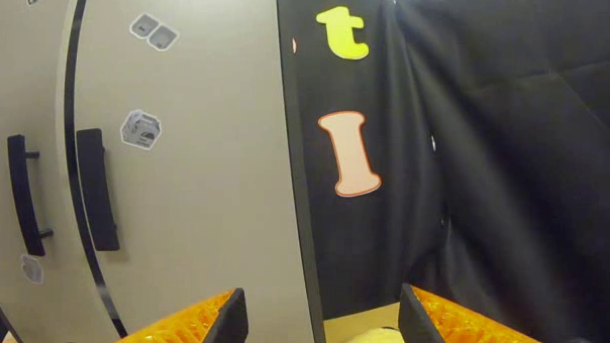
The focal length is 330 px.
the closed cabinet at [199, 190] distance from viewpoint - 0.322 m
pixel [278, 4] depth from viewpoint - 0.339 m
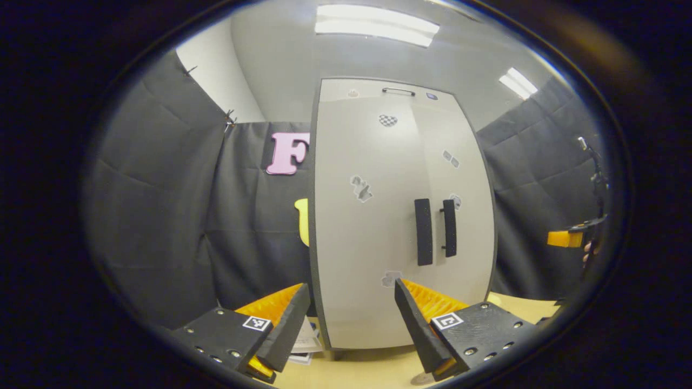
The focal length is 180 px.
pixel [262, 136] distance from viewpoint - 0.966 m
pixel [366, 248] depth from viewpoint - 0.361 m
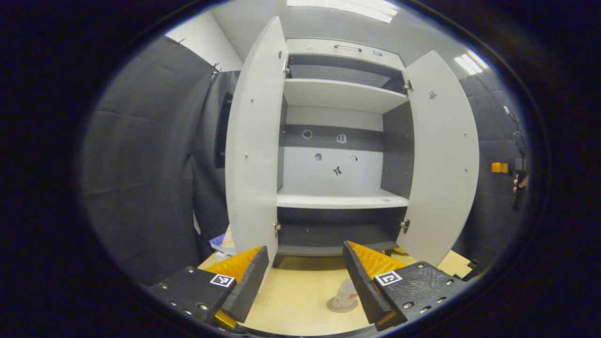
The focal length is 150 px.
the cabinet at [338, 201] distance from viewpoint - 0.485 m
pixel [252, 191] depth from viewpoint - 0.249 m
